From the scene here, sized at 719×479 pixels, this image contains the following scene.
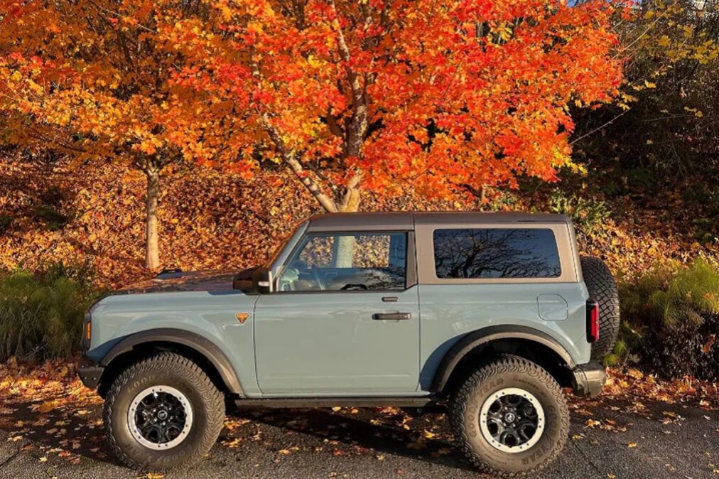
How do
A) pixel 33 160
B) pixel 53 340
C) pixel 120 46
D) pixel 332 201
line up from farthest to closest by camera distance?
pixel 33 160
pixel 120 46
pixel 332 201
pixel 53 340

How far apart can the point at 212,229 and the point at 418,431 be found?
9.65 m

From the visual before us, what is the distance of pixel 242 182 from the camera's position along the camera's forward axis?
1455cm

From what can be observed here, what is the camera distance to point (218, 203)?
1388 centimetres

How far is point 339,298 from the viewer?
381 cm

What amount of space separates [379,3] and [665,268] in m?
5.14

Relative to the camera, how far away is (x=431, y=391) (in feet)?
12.5

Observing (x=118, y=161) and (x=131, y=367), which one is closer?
(x=131, y=367)

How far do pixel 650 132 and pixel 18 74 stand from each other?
13.4m

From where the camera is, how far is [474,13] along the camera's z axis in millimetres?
5949

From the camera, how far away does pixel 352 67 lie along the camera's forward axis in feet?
21.4

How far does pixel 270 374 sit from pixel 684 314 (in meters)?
4.65

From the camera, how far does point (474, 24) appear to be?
7258 millimetres

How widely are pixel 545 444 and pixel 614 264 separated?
799 centimetres

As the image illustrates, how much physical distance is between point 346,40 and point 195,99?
2432 mm

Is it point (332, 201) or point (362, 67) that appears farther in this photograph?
point (332, 201)

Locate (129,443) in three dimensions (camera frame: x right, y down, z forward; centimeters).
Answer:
(-161, 142, 376)

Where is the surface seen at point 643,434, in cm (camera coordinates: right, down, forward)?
(230, 158, 436)

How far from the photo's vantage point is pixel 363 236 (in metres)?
3.96

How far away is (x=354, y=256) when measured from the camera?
428 centimetres

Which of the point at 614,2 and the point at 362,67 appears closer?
the point at 362,67

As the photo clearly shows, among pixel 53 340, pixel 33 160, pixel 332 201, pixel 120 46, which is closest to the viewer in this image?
pixel 53 340

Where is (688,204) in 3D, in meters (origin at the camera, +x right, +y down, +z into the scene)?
(7.72, -0.83, 12.65)
